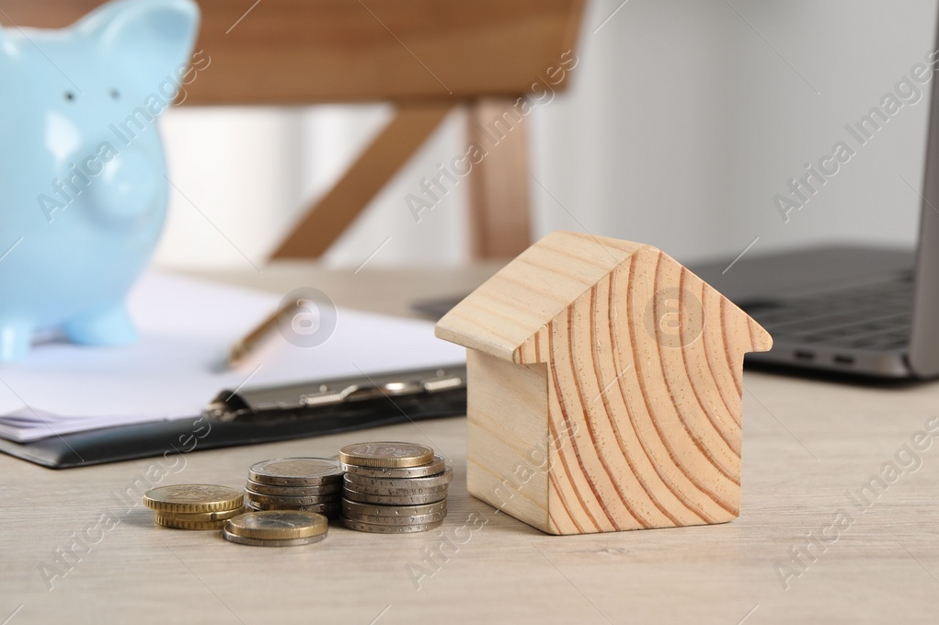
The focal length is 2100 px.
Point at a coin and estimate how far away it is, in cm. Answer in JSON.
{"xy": [400, 471], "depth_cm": 45.9}
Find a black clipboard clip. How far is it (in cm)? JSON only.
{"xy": [337, 393], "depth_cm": 55.0}
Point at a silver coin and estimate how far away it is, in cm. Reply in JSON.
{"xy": [395, 499], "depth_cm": 45.6}
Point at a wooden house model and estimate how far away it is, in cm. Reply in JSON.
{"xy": [603, 387], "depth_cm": 45.3}
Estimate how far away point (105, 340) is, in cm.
64.2
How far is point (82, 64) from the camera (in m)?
0.632
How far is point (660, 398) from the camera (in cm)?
45.8
